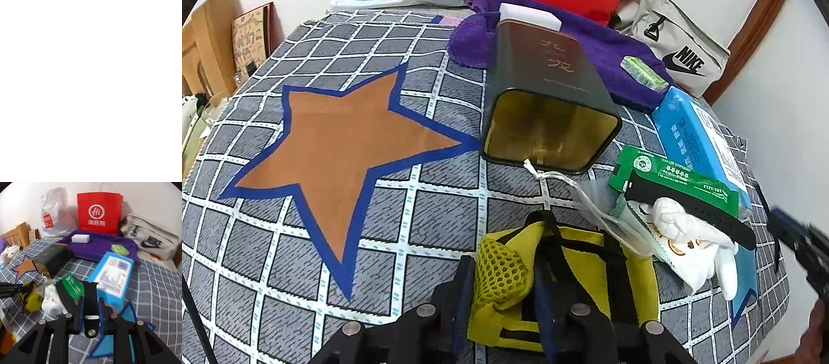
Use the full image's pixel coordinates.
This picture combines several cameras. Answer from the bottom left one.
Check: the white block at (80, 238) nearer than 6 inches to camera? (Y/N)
N.
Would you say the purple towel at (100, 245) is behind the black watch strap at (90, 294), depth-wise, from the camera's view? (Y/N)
Y.
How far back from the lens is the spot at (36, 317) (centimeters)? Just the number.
16.8
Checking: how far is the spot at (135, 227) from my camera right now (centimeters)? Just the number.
35.0
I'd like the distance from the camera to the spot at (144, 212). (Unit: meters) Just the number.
0.349
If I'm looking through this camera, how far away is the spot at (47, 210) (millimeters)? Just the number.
342
